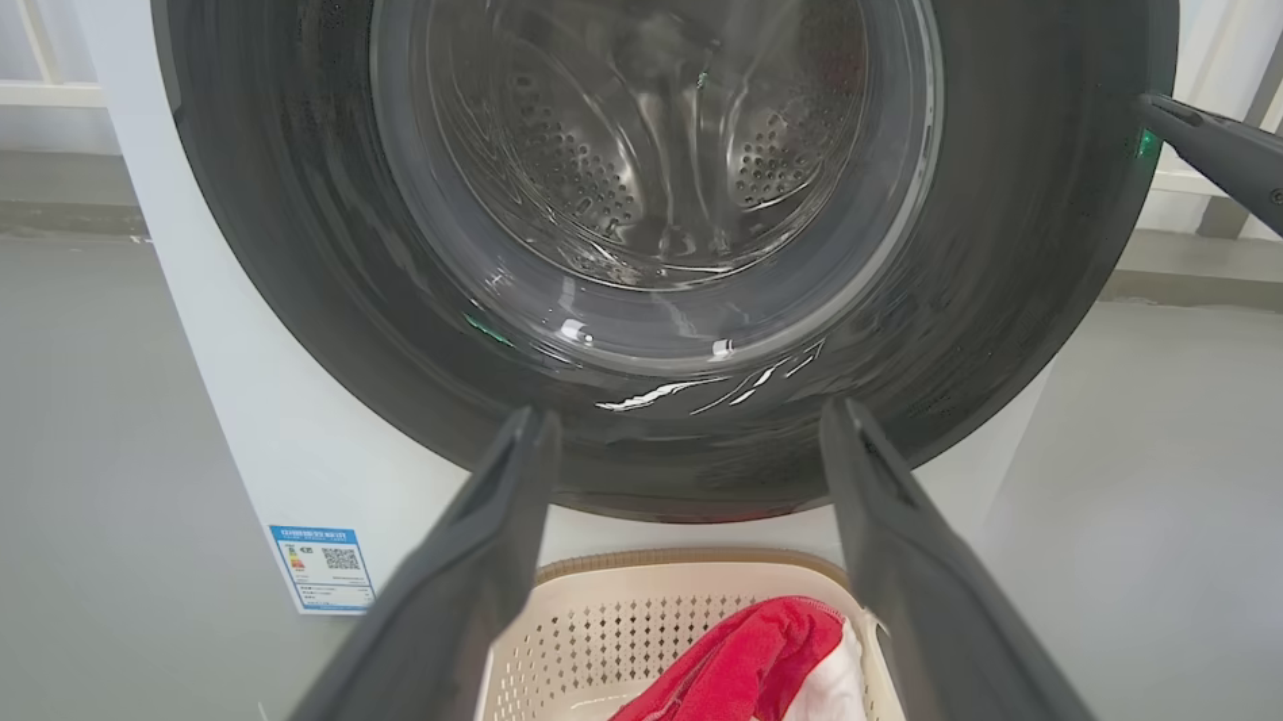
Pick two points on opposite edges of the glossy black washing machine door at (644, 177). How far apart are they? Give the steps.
True size ≈ 47.7 cm
Endpoints: (196, 177), (1149, 177)
Size in the image = 1149 - 196 = 953 px
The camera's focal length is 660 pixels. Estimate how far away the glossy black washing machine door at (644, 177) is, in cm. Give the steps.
Depth = focal length * true size / size in the image = 660 * 47.7 / 953 = 33.0 cm
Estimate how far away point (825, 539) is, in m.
0.544
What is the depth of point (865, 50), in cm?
36.2
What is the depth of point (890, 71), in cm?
36.1
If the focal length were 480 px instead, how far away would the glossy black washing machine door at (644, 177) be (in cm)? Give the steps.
Depth = focal length * true size / size in the image = 480 * 47.7 / 953 = 24.0 cm
